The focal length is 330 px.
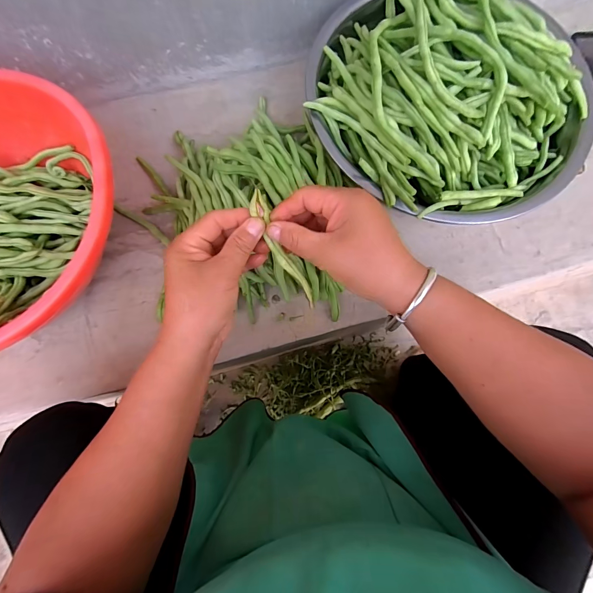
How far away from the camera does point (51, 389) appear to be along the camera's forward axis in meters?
0.430

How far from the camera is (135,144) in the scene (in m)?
0.485

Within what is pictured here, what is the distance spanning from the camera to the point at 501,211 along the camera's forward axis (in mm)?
386

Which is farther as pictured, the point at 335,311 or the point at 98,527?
the point at 335,311

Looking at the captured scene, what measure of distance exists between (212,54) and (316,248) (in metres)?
0.407

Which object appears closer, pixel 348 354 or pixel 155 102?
pixel 155 102

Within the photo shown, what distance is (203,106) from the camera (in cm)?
50.5

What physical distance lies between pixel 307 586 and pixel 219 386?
581 mm

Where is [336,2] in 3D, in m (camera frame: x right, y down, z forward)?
(0.054, -0.406, 0.437)

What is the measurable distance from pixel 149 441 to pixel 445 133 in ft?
1.285

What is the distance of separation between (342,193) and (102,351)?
1.290 feet

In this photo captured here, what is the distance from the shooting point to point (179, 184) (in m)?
0.433

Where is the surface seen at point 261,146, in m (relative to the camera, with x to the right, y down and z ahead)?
(-0.044, -0.184, 0.395)

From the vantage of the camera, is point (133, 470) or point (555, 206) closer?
point (133, 470)

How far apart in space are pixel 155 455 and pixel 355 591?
151 millimetres

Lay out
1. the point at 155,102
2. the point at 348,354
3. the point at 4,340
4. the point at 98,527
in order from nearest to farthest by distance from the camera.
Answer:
1. the point at 98,527
2. the point at 4,340
3. the point at 155,102
4. the point at 348,354

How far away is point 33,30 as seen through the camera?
371mm

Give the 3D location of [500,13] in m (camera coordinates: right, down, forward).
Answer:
(0.208, -0.291, 0.334)

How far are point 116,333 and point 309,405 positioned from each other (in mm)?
403

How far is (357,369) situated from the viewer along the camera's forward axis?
714 mm

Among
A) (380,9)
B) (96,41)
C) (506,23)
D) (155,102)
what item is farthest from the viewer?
(155,102)

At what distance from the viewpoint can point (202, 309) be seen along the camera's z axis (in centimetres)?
24.4

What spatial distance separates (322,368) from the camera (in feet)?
2.331
